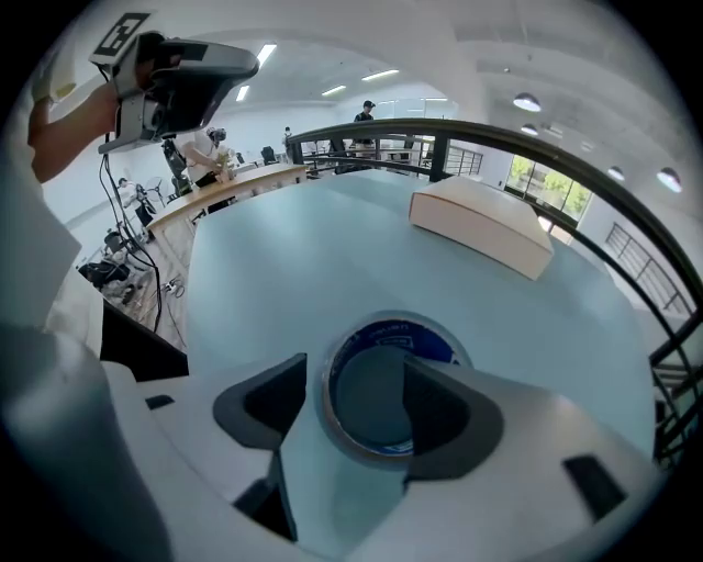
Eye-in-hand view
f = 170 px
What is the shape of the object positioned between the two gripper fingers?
It is ring-shaped, with an open centre.
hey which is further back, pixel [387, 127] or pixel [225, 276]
Pixel [387, 127].
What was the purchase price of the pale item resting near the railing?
The price cannot be determined from the photograph.
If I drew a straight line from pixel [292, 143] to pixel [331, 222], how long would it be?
166.2 cm.
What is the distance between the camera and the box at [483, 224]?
21.4 cm.
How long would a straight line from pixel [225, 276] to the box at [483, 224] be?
40.9 cm.
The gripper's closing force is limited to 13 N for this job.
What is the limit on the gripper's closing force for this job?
13 N
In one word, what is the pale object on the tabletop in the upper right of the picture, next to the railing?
Box
